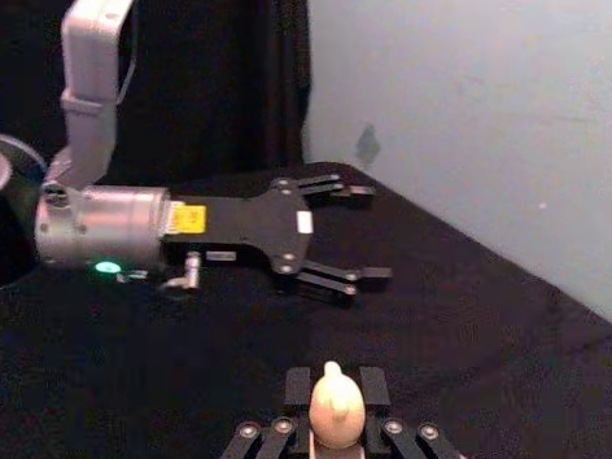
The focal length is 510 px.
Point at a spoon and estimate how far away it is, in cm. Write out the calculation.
Position in the image: (336, 403)
Edges: (310, 405), (364, 405)
Size in the image = 364 − 310 = 54 px
Actual size ≈ 1.5 cm
Distance from the camera = focal length × actual size ÷ size in the image = 510 × 1.5 ÷ 54 = 14.2 cm
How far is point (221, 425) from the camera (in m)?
0.35
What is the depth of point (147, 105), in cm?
87.6
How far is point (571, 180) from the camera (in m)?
0.48
